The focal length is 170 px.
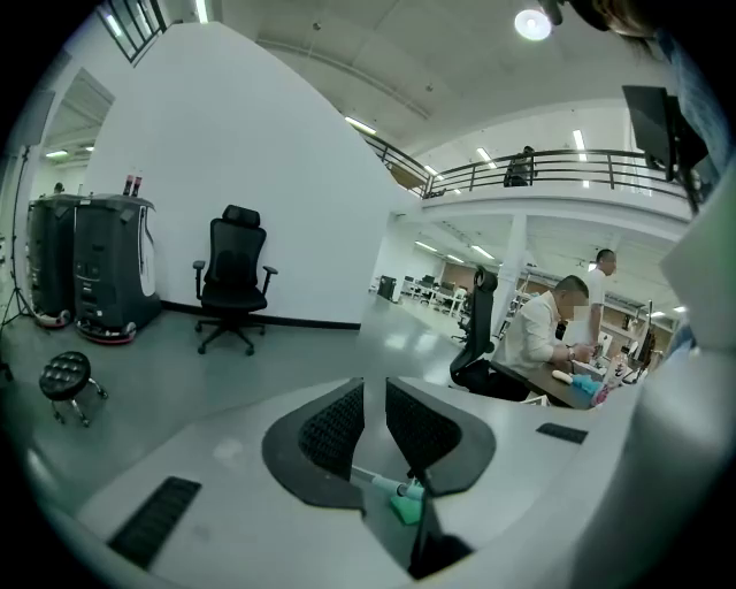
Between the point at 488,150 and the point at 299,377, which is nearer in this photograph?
the point at 299,377

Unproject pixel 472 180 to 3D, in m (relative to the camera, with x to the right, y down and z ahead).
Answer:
(2.079, -2.368, 2.909)

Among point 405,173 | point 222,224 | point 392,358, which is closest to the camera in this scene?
point 222,224

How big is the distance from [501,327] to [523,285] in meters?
0.889

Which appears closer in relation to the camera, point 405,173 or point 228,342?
point 228,342

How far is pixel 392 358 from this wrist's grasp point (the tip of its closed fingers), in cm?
196.3

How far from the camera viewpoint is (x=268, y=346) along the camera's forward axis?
1.426m

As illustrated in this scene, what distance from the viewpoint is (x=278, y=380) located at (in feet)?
3.624

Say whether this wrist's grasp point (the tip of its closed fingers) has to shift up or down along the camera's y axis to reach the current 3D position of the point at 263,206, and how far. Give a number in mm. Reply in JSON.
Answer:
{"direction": "up", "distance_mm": 914}

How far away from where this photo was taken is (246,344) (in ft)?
4.369

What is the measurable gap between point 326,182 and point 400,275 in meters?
4.124

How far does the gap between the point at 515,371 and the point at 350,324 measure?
1.907 metres

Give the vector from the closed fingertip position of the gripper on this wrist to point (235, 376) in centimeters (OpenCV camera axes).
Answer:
(-95.2, 51.9, 84.7)

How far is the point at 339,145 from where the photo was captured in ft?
5.066

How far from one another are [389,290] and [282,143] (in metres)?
4.456

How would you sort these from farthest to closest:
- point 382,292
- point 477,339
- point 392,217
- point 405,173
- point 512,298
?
point 382,292 > point 392,217 > point 405,173 > point 512,298 > point 477,339

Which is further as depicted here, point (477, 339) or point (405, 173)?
point (405, 173)

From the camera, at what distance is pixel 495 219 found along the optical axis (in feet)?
8.706

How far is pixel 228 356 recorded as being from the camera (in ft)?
3.630

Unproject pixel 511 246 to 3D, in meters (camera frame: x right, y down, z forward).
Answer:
(2.102, -0.719, 2.151)

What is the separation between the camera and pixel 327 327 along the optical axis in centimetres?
215.6

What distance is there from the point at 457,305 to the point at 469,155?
519.6 centimetres

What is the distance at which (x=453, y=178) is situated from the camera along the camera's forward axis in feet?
11.462

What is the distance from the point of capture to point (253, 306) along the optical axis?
1188 millimetres

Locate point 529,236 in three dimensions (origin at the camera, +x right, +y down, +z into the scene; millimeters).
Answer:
(2750, -1012, 2316)

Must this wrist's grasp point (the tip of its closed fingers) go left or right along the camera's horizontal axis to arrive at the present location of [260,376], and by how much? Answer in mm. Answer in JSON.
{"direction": "left", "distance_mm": 810}

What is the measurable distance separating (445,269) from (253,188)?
19.988 feet
